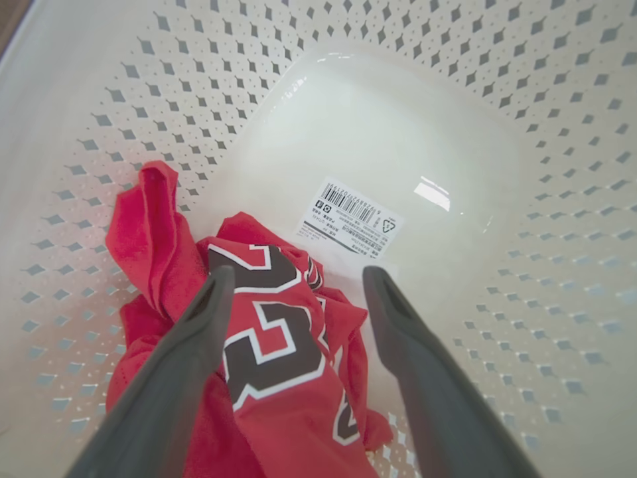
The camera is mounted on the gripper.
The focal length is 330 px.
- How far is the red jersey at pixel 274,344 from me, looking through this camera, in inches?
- ~5.3 in.
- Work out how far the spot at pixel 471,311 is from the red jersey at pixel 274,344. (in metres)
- ~0.124 m.
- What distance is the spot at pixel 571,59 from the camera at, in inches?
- ~5.4 in.
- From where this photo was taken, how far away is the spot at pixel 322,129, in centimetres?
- ~23.9 cm.
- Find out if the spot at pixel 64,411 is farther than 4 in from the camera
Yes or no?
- Yes.
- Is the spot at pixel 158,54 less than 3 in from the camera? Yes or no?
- No.
